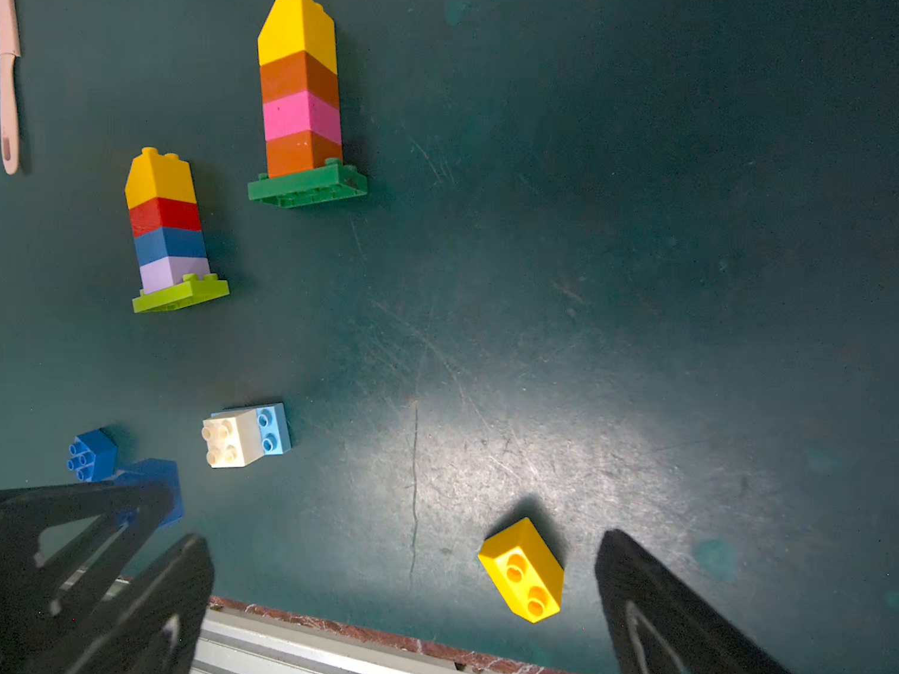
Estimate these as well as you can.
[request] If the camera turned away from the yellow sloped plastic brick @ column 297, row 28 by mistake, from which edge of the view would the yellow sloped plastic brick @ column 297, row 28 leave, left or right?
[reply] Left.
[request] Looking through the back of a transparency of this image, is the yellow sloped plastic brick @ column 297, row 28 on the left or right of the blue brick @ column 91, row 463?
[reply] Left.
[request] Which edge of the photo, left or right, is the blue brick @ column 91, row 463 nearer to?
[reply] Left.
[request] Moving at the same steady speed straight from the camera, which could the gripper reach first, the blue brick @ column 91, row 463 or the yellow sloped plastic brick @ column 297, row 28?
[reply] The yellow sloped plastic brick.
[request] Pulled directly away from the camera, would the yellow sloped plastic brick @ column 297, row 28 lead the way ahead of the blue brick @ column 91, row 463?
[reply] No.
